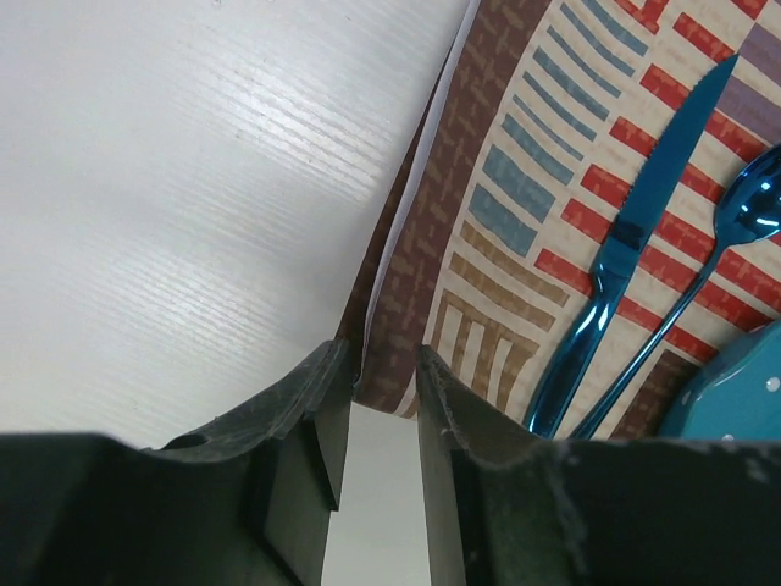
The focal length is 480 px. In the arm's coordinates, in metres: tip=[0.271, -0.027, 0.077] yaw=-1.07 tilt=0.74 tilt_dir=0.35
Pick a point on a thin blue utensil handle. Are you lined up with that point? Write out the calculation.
Thin blue utensil handle: pixel (559, 381)
Spot straight below the gripper: (355, 325)
Error right in the image ≈ 0.097 m
Error up in the image ≈ -0.030 m
Image right, in the arm's axes = (cos(yaw), sin(yaw)) = (cos(-1.07), sin(-1.07)) = (0.480, -0.877)
Image up, in the arm's axes = (-sin(yaw), cos(yaw)) = (0.877, 0.480)
Move = error right · image right + error up · image up = 0.097 · (0.480, -0.877) + (-0.030) · (0.877, 0.480) = (0.020, -0.099) m
Target = tip + move = (0.271, -0.027) + (0.020, -0.099) = (0.291, -0.126) m
Length of the move = √(0.020² + (-0.099)²) = 0.101 m
Lined up (within 0.02 m)? 0.101 ≥ 0.02, so no
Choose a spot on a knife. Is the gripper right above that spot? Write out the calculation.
Knife: pixel (616, 259)
Spot straight below the gripper: (355, 325)
Error right in the image ≈ 0.120 m
Error up in the image ≈ 0.028 m
Image right, in the arm's axes = (cos(yaw), sin(yaw)) = (cos(-1.07), sin(-1.07)) = (0.480, -0.877)
Image up, in the arm's axes = (-sin(yaw), cos(yaw)) = (0.877, 0.480)
Move = error right · image right + error up · image up = 0.120 · (0.480, -0.877) + 0.028 · (0.877, 0.480) = (0.082, -0.092) m
Target = tip + move = (0.271, -0.027) + (0.082, -0.092) = (0.353, -0.119) m
Length of the move = √(0.082² + (-0.092)²) = 0.123 m
Lined up (within 0.02 m)? 0.123 ≥ 0.02, so no
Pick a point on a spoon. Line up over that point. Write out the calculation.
Spoon: pixel (747, 219)
Spot straight below the gripper: (355, 325)
Error right in the image ≈ 0.182 m
Error up in the image ≈ 0.047 m
Image right, in the arm's axes = (cos(yaw), sin(yaw)) = (cos(-1.07), sin(-1.07)) = (0.480, -0.877)
Image up, in the arm's axes = (-sin(yaw), cos(yaw)) = (0.877, 0.480)
Move = error right · image right + error up · image up = 0.182 · (0.480, -0.877) + 0.047 · (0.877, 0.480) = (0.129, -0.137) m
Target = tip + move = (0.271, -0.027) + (0.129, -0.137) = (0.400, -0.164) m
Length of the move = √(0.129² + (-0.137)²) = 0.188 m
Already lined up (within 0.02 m)? 0.188 ≥ 0.02, so no
